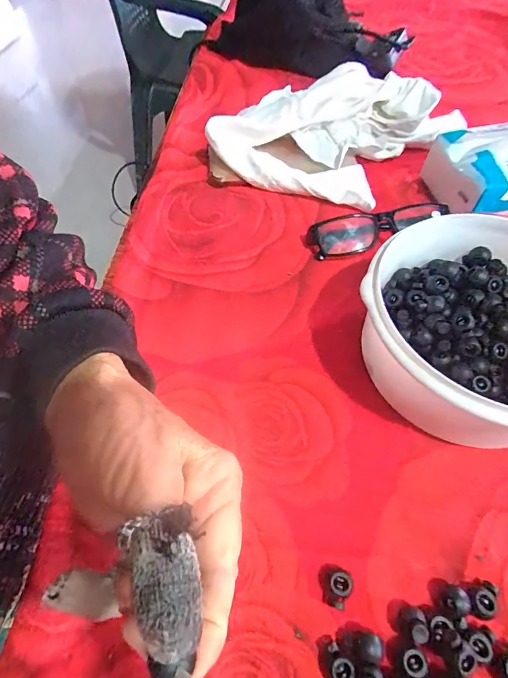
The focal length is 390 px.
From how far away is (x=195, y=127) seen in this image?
1.576ft

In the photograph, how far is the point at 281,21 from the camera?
0.57 m

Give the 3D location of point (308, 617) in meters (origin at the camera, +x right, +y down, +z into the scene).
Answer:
(0.030, 0.153, 0.217)

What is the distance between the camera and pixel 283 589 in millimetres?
224

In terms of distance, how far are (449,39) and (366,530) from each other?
0.77 metres

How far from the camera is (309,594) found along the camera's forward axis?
0.729 feet

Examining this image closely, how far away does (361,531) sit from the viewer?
24.0 cm

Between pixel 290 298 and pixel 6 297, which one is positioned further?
pixel 290 298

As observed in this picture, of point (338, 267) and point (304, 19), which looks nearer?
point (338, 267)

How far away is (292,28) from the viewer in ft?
1.85

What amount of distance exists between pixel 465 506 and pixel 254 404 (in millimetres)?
150

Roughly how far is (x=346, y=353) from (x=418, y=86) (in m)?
0.33

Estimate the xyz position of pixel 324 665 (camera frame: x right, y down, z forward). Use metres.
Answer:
(0.037, 0.170, 0.205)

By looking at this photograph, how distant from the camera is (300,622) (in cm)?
21.6

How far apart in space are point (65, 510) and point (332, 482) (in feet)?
0.55

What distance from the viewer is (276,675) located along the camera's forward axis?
205 millimetres

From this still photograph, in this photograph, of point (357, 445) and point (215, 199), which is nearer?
point (357, 445)

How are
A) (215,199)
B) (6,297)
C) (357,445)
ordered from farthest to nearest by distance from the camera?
(215,199)
(357,445)
(6,297)

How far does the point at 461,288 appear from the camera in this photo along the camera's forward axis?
0.30 m

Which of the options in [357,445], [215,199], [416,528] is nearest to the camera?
[416,528]

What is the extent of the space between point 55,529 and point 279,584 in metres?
0.14

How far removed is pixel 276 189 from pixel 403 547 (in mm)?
342

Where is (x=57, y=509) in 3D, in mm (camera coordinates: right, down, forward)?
(-119, 104, 239)
